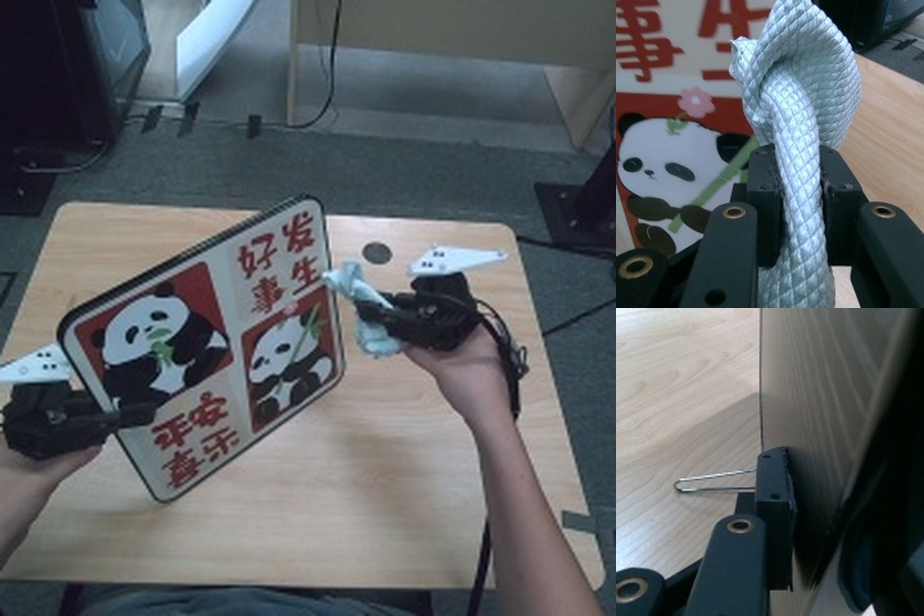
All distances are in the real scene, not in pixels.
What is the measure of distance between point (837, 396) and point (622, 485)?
229mm

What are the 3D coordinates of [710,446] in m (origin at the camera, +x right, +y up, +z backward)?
(-0.055, 0.014, -0.305)

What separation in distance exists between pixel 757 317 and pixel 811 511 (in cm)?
49.2

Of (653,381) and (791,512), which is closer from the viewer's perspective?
(791,512)

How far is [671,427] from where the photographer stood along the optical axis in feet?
0.991

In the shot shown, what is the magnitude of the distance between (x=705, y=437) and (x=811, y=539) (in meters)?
0.250

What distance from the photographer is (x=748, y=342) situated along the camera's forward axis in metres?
0.450

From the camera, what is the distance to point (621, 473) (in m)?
0.255

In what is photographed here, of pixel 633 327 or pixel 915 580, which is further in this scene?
pixel 633 327

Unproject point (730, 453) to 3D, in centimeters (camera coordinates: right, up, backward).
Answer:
(-3.7, 0.7, -30.6)

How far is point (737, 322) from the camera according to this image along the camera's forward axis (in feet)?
1.561

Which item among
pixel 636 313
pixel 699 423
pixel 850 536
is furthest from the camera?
pixel 636 313

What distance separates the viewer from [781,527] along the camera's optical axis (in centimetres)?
8.3

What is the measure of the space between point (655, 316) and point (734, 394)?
0.157 metres

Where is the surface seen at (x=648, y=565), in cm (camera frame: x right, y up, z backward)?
(-8.1, -6.9, -21.6)

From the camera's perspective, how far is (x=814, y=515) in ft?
0.236

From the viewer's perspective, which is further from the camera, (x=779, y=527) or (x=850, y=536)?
(x=779, y=527)

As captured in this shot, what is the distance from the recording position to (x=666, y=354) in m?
0.371

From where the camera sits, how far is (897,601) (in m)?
0.068

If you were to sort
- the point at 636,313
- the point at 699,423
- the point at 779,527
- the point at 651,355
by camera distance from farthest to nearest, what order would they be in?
the point at 636,313 > the point at 651,355 > the point at 699,423 > the point at 779,527

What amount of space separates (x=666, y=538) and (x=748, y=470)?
0.322ft

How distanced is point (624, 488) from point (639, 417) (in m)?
0.079

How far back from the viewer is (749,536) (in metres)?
0.072
